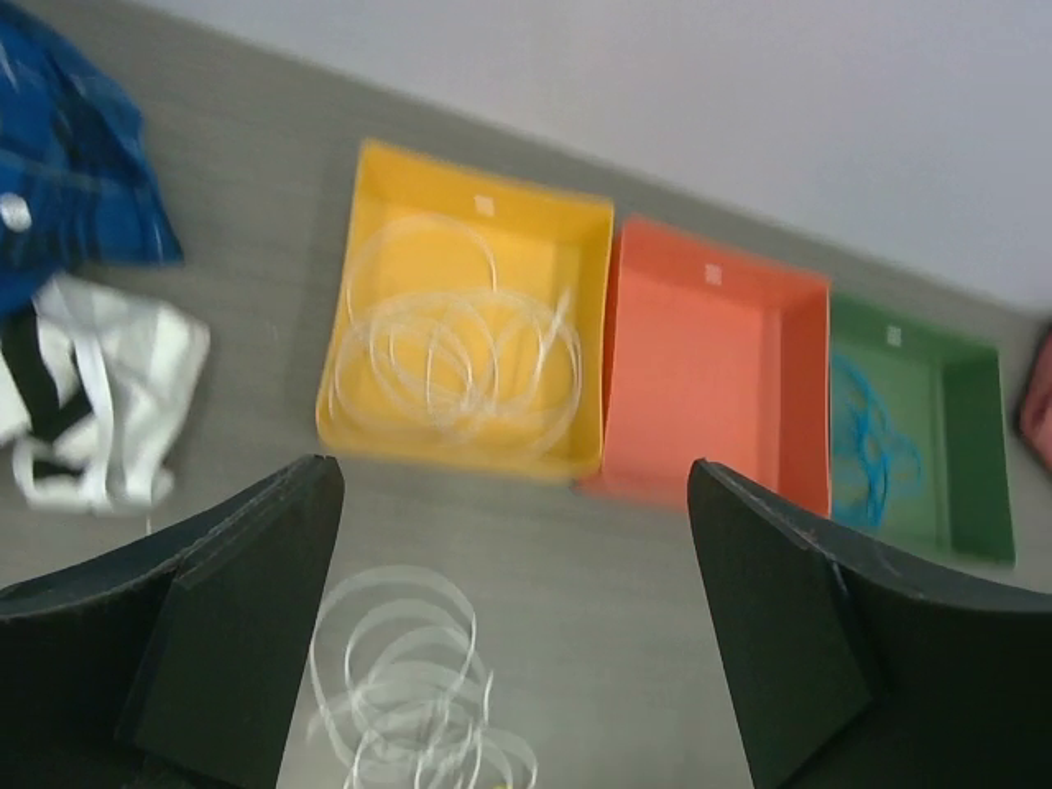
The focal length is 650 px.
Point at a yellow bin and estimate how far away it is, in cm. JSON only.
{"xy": [466, 357], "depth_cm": 47.2}
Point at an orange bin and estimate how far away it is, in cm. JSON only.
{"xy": [717, 329], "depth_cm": 55.0}
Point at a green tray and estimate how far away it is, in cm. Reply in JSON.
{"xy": [937, 378], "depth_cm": 60.8}
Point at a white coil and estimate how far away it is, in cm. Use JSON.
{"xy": [406, 719], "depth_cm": 39.9}
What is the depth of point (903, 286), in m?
0.636
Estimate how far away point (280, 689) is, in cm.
11.2
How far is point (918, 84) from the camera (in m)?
0.443
